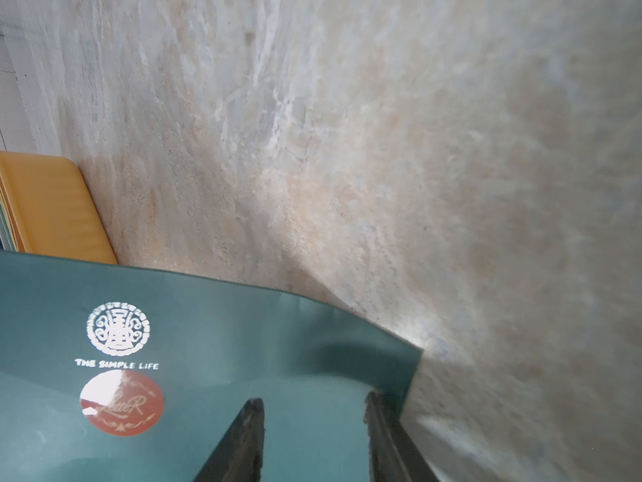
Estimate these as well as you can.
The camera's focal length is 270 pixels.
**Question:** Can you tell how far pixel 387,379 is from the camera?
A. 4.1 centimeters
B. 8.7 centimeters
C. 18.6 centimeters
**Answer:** B

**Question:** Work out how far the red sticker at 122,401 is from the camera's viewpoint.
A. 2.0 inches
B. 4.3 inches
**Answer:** B

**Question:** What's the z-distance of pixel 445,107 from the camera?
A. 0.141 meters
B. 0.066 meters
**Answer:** B

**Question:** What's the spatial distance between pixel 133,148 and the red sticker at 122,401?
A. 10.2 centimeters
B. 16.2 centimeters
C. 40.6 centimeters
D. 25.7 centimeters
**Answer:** B

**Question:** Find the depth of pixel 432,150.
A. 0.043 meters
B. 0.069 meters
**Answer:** B

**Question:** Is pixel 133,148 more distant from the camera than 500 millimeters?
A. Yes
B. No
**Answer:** B

